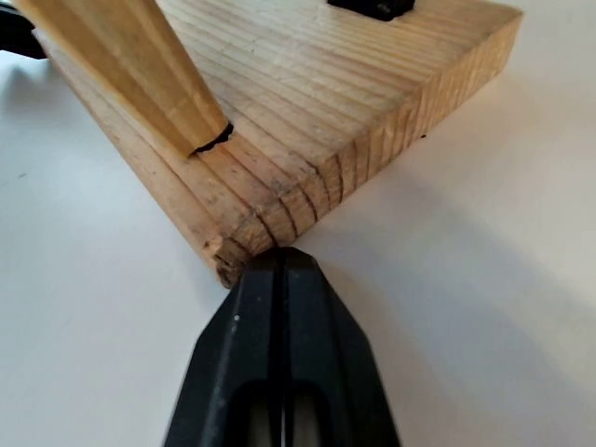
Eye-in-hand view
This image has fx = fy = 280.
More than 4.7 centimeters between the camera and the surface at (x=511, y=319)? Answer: Yes.
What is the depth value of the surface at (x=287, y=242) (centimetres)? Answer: Around 10.0 centimeters.
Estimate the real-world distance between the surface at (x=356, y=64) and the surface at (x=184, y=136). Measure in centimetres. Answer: Roughly 7.2 centimeters.
